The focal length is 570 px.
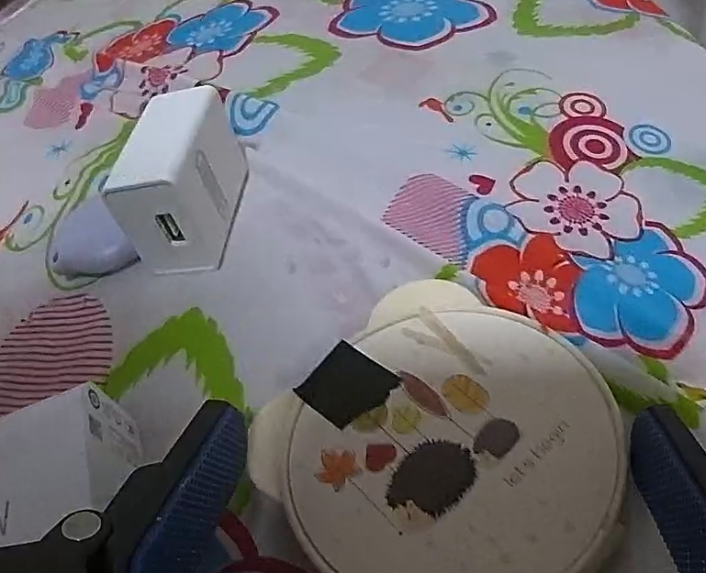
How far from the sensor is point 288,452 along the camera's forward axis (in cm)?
12.0

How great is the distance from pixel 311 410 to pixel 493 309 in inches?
1.91

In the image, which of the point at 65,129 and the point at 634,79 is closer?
the point at 634,79

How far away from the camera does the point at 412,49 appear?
23.0cm

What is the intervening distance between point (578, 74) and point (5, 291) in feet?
0.782

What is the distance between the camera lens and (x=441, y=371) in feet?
0.406

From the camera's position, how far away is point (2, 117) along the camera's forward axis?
0.292m

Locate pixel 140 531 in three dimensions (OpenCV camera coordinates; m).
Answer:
(-0.034, 0.038, 0.077)

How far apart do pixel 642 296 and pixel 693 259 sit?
22 mm

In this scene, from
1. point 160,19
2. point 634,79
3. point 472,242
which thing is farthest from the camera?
point 160,19

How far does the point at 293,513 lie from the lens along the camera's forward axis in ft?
0.367

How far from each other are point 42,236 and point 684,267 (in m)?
0.226

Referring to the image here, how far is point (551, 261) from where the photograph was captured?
0.145m

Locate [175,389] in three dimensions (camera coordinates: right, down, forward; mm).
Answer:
(-48, 28, 146)

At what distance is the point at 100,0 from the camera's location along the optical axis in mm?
399

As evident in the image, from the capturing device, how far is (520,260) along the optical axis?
14.7cm

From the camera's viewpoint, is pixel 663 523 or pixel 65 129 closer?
pixel 663 523

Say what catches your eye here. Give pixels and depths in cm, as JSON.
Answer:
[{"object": "round cream box", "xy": [452, 486], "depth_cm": 10.7}]
